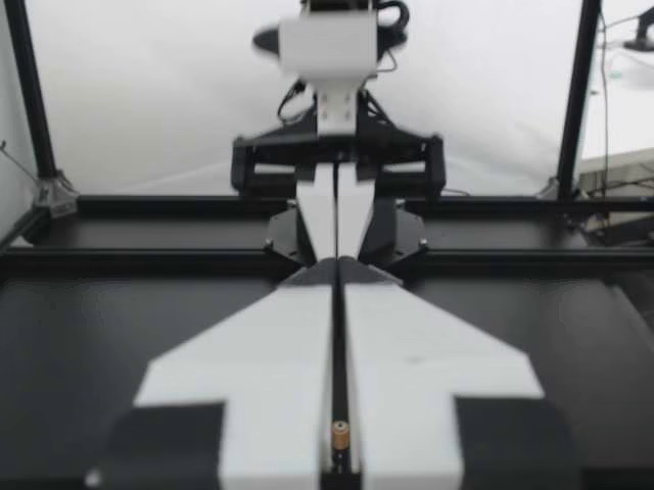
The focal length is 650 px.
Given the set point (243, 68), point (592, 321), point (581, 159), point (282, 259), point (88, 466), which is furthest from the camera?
point (581, 159)

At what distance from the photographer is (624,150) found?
1069 mm

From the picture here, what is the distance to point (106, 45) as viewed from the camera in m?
0.89

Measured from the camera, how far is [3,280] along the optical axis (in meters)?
0.77

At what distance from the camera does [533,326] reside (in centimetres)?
67.1

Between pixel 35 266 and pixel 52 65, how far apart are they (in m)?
0.30

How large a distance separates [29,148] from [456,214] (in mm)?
612

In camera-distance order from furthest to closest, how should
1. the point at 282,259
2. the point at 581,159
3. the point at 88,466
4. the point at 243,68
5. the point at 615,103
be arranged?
1. the point at 615,103
2. the point at 581,159
3. the point at 243,68
4. the point at 282,259
5. the point at 88,466

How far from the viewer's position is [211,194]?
3.100 feet

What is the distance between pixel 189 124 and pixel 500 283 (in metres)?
0.50

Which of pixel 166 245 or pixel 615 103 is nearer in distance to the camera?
pixel 166 245

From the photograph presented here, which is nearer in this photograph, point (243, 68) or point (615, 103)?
point (243, 68)

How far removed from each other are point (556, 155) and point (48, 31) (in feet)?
2.41

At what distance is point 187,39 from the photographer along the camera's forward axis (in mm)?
889

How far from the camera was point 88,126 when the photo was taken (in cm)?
93.9

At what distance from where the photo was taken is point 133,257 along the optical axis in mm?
793

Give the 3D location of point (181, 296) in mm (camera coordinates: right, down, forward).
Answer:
(-186, 62, 731)

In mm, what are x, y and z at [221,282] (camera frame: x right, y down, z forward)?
(-147, 48, 759)

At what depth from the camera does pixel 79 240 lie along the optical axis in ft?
2.83

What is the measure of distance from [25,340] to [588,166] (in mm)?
837

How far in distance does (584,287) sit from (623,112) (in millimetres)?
662

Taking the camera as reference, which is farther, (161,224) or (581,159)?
(581,159)

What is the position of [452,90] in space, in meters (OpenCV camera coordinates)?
(0.148, -0.214, 0.923)
